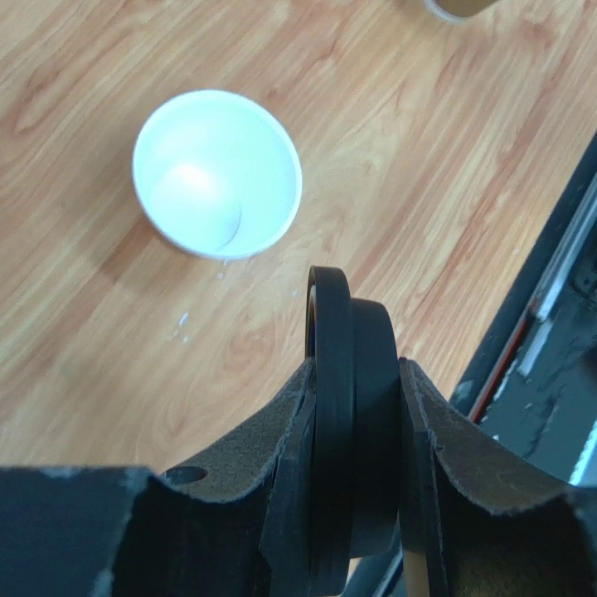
Input: If I'm looking through this camera, how far away is the round black lid @ (352,373)?
Output: 12.2 cm
